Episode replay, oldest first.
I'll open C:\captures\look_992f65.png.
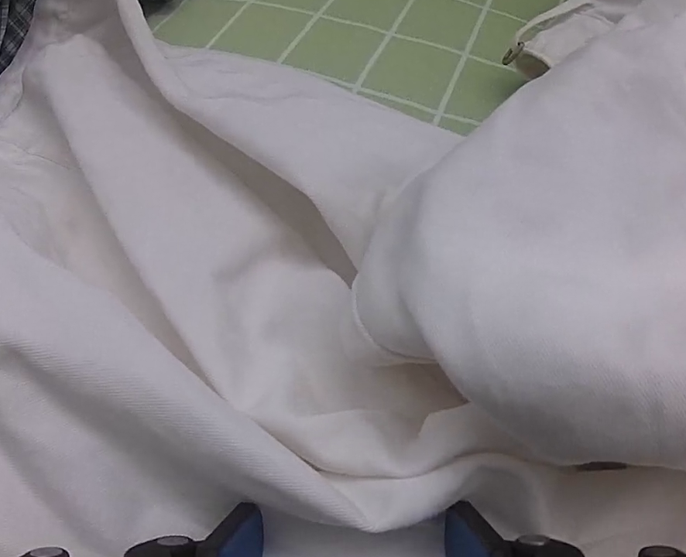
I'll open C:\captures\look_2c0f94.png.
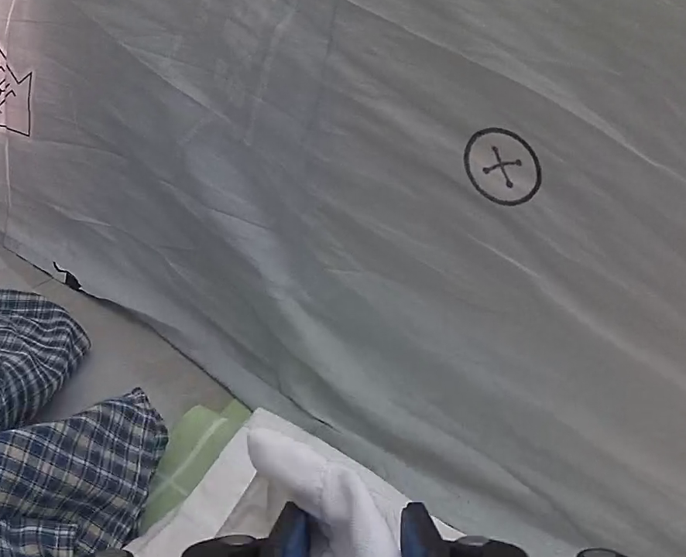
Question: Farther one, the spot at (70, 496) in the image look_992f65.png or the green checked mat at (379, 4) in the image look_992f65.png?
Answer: the green checked mat at (379, 4) in the image look_992f65.png

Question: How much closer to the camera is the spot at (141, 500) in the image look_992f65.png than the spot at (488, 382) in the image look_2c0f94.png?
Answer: 105 millimetres

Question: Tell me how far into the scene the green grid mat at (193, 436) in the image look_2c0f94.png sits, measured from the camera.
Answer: ~265 millimetres

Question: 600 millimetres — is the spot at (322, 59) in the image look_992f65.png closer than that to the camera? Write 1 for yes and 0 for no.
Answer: 1

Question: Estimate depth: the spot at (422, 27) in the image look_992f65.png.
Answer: ~279 millimetres

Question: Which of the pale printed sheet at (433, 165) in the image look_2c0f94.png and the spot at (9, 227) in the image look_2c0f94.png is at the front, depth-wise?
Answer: the pale printed sheet at (433, 165) in the image look_2c0f94.png

